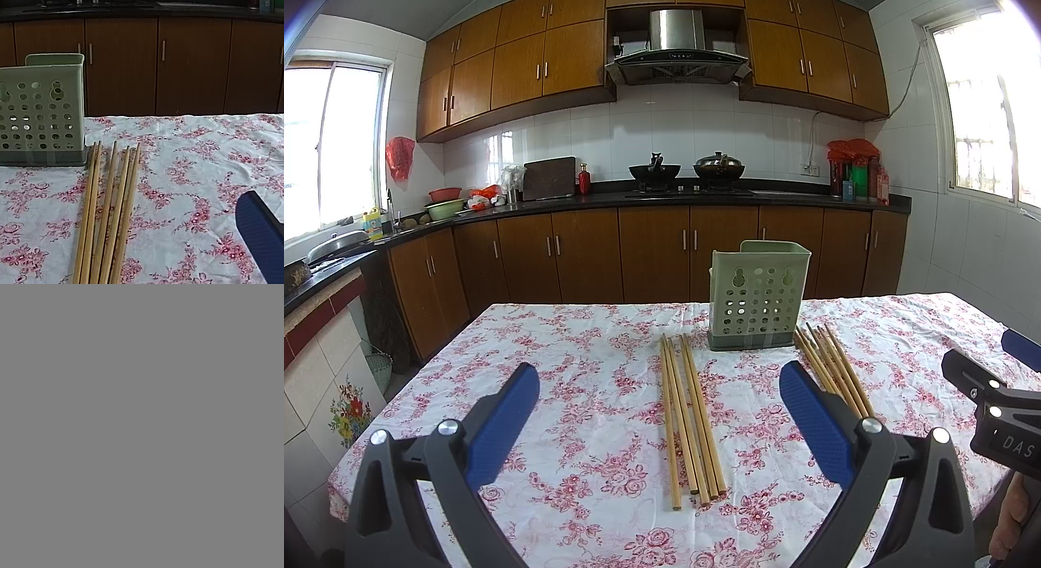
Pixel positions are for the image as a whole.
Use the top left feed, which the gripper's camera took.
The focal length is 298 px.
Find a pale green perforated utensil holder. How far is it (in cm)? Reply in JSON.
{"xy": [39, 111], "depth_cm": 36.8}
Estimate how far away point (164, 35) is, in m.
1.50
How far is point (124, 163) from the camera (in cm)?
39.2
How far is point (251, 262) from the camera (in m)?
0.23
